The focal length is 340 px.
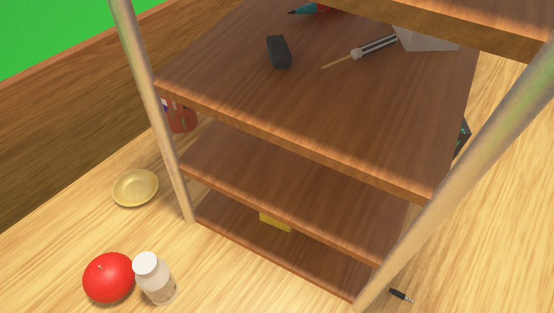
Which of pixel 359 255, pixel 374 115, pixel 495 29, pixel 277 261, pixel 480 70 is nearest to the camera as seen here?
pixel 495 29

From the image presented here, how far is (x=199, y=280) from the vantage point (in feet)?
1.736

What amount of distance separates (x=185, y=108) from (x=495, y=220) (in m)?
0.609

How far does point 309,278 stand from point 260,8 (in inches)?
15.69

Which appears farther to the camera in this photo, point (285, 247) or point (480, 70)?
point (480, 70)

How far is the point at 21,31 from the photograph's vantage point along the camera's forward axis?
206.9 centimetres

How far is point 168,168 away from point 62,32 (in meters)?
2.131

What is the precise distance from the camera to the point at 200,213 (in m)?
0.586

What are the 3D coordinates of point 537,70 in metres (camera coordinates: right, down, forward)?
(0.129, -0.043, 0.169)

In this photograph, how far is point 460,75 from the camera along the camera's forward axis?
38.2cm

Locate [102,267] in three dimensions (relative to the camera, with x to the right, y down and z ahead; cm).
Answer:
(-24.1, 15.3, 47.1)

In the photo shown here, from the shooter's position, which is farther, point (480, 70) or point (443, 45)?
point (480, 70)

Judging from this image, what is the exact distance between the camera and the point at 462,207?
0.630 meters

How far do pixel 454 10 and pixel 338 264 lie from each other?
0.436 metres

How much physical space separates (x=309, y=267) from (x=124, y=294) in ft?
0.894

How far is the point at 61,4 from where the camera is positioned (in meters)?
2.282

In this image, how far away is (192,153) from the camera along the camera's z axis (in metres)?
0.483

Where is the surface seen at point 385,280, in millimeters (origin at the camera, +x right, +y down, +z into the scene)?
(124, 142, 391)

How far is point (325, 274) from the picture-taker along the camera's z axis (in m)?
0.528

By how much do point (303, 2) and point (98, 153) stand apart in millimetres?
626

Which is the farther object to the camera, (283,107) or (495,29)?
(283,107)

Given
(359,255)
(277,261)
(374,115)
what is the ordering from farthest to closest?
(277,261), (359,255), (374,115)

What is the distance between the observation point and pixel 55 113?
689mm
